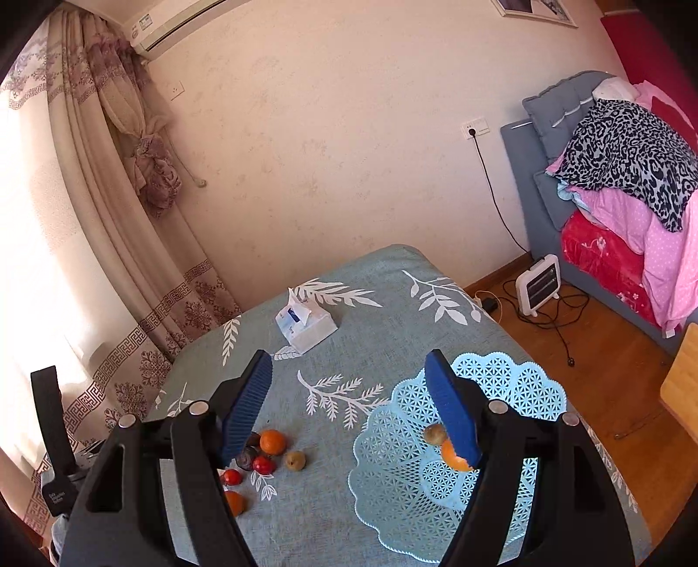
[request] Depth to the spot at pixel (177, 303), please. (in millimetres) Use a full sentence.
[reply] From where the picture was taken, the spot at pixel (177, 303) is about 911 mm away.
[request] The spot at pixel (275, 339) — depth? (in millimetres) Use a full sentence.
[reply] The spot at pixel (275, 339) lies at roughly 598 mm from the camera.
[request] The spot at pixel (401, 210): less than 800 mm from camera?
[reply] No.
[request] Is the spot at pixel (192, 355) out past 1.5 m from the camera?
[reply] No.
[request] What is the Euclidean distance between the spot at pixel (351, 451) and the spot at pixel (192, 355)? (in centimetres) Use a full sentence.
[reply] Measured in 3D, the distance from the spot at pixel (351, 451) to the spot at pixel (192, 355) is 60.5 cm.
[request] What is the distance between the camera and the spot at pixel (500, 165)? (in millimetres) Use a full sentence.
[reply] The spot at pixel (500, 165) appears at a camera distance of 1219 mm.
